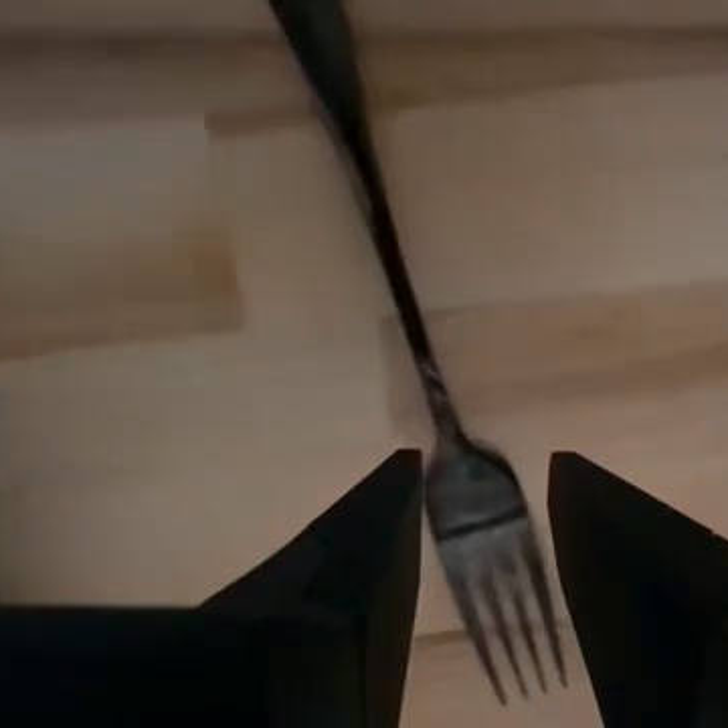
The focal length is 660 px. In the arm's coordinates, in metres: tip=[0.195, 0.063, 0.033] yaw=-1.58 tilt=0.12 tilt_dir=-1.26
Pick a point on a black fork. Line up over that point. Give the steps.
Black fork: pixel (389, 263)
Spot straight below the gripper: (452, 382)
Error right in the picture ~ -0.014 m
Error up in the picture ~ 0.030 m
Picture right, in the arm's axes = (cos(yaw), sin(yaw)) = (cos(-1.58), sin(-1.58)) = (-0.009, -1.000)
Picture up, in the arm's axes = (-sin(yaw), cos(yaw)) = (1.000, -0.009)
Move = error right * picture right + error up * picture up = -0.014 * (-0.009, -1.000) + 0.030 * (1.000, -0.009) = (0.030, 0.014) m
Goal = tip + move = (0.195, 0.063) + (0.030, 0.014) = (0.225, 0.077) m
Distance to move = sqrt(0.030**2 + 0.014**2) = 0.033 m
Lined up to begin with (within 0.02 m)? 0.033 >= 0.02, so no
